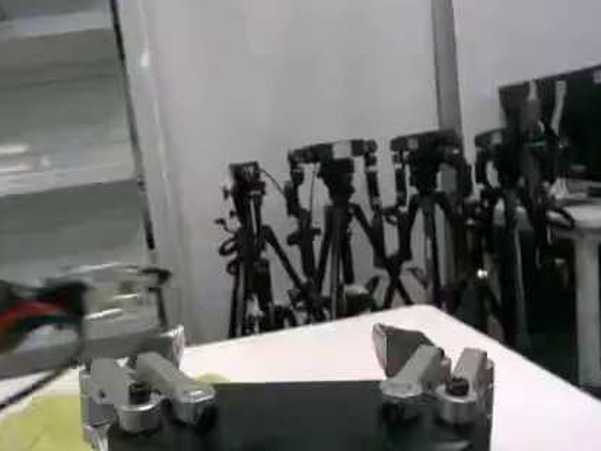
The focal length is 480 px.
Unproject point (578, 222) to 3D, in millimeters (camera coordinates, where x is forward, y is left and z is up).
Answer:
(1377, -766, 7)

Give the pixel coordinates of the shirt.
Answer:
(32, 444)

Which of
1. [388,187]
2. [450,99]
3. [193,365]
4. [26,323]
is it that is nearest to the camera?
[26,323]

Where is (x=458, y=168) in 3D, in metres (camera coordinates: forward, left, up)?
(1.285, -0.408, 0.147)

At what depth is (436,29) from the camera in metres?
1.84

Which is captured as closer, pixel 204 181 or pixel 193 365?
pixel 193 365

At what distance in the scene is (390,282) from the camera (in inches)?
57.94

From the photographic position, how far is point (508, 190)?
1.47 metres

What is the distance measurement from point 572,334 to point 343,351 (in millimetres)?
1122

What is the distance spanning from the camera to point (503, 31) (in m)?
1.90

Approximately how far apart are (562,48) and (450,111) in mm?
539

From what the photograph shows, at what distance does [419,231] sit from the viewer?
5.404 ft

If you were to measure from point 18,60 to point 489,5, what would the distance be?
1639 millimetres

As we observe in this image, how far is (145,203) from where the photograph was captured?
3.303ft

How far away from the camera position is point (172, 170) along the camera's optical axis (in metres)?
1.65

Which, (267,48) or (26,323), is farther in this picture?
(267,48)

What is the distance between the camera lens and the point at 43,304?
296 mm

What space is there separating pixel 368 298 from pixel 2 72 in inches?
48.33
